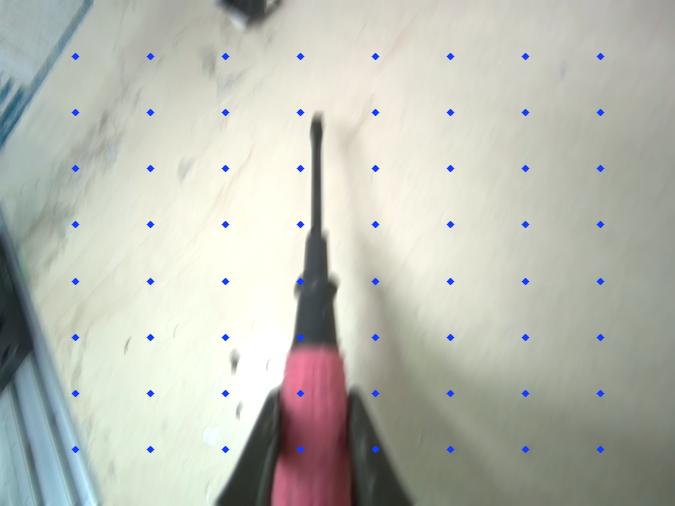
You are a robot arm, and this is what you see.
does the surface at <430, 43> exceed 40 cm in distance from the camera no
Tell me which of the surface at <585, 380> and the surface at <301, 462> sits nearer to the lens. the surface at <301, 462>
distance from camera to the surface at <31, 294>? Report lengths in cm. 24.3 cm
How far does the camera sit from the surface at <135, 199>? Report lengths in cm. 21.8 cm
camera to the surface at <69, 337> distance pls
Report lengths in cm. 20.5 cm
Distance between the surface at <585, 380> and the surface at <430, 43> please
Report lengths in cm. 16.0 cm
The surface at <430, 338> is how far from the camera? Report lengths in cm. 12.3 cm
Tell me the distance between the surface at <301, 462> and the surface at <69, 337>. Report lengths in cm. 24.0 cm
